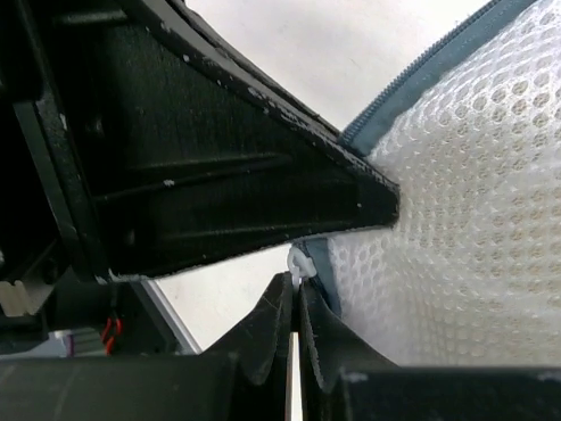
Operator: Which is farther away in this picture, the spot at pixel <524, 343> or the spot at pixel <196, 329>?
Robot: spot at pixel <196, 329>
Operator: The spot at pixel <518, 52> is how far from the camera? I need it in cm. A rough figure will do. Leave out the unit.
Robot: 11
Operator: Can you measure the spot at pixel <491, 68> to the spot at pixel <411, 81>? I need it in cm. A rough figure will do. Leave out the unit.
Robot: 2
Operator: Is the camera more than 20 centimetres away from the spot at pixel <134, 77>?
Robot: nope
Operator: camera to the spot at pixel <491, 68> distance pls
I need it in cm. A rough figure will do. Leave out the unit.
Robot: 11
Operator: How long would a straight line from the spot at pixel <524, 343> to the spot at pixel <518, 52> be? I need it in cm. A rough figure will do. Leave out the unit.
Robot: 7
